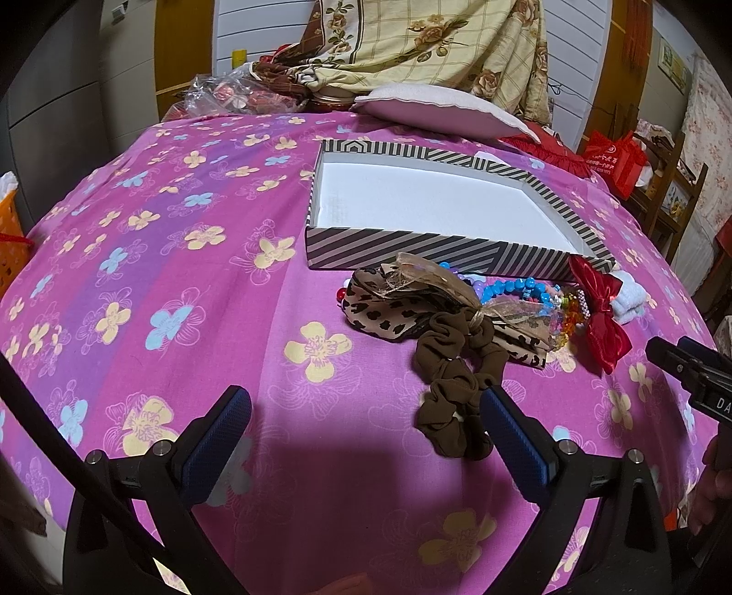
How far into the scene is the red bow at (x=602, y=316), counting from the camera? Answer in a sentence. I'd estimate 17.2 centimetres.
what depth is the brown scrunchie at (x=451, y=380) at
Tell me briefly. About 13.5 centimetres from the camera.
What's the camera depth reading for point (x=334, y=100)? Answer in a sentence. It's roughly 71.2 centimetres from the lens.
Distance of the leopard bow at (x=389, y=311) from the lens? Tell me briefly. Maybe 16.2 centimetres.
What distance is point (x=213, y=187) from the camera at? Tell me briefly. Estimated at 28.9 centimetres.
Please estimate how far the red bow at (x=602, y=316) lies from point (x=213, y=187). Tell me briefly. Looks like 43.0 centimetres.
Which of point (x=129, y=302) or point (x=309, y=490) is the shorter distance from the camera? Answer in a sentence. It's point (x=309, y=490).
